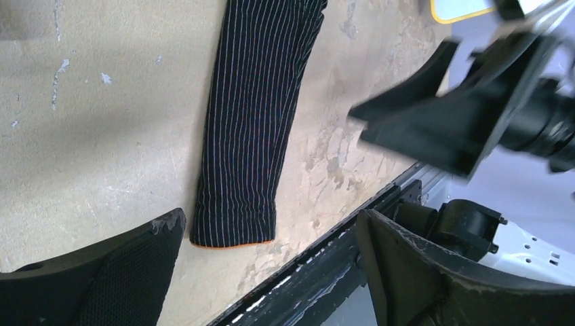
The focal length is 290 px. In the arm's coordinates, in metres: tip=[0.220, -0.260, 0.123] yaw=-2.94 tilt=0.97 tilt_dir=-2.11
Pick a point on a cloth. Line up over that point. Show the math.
Cloth: pixel (270, 28)
Where the gripper would land: (177, 178)
Error right in the image ≈ 0.086 m
Error up in the image ≈ 0.124 m
Image right, in the arm's axes = (cos(yaw), sin(yaw)) = (cos(-2.94), sin(-2.94)) = (-0.980, -0.200)
Image up, in the arm's axes = (-sin(yaw), cos(yaw)) = (0.200, -0.980)
Move = error right * image right + error up * image up = 0.086 * (-0.980, -0.200) + 0.124 * (0.200, -0.980) = (-0.059, -0.139) m
Target = tip + move = (0.220, -0.260) + (-0.059, -0.139) = (0.161, -0.399) m
Length of the move = sqrt((-0.059)^2 + (-0.139)^2) = 0.151 m
Lined up before the move (within 0.02 m)? 0.151 >= 0.02, so no
